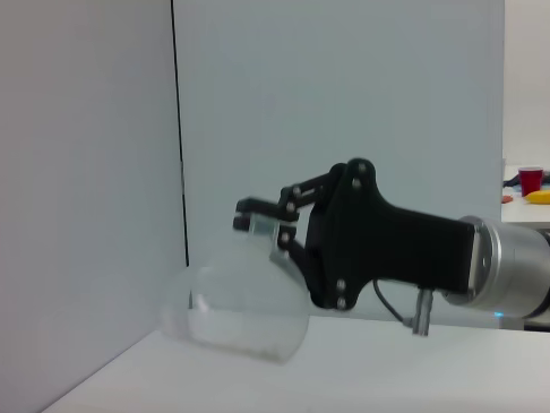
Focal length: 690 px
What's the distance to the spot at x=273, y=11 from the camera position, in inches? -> I'd estimate 33.2 in.
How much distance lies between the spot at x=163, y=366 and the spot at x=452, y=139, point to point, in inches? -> ~16.4 in
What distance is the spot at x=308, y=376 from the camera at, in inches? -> Close to 27.7 in.
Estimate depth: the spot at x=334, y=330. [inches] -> Roughly 32.9 in from the viewpoint.
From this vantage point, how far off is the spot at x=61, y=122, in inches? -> 26.1 in, roughly.
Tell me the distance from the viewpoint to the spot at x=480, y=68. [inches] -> It's roughly 31.1 in from the lens.
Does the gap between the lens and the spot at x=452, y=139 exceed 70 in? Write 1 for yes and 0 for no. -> 0
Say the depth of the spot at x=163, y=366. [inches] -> It's roughly 29.3 in from the lens.
